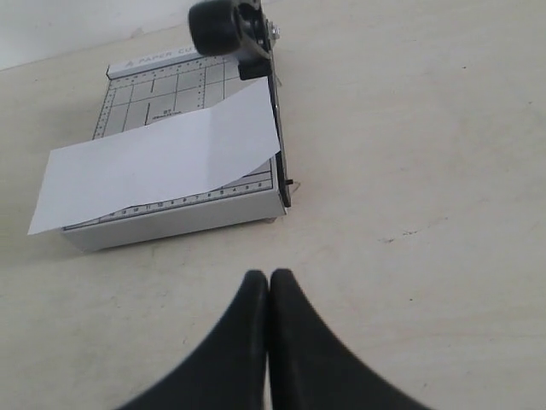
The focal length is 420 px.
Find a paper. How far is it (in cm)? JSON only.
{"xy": [188, 154], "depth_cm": 35.9}
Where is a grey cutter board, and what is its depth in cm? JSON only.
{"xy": [154, 87], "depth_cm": 43.7}
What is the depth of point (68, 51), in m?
0.62
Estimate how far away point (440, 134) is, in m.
0.36
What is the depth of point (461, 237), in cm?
29.3
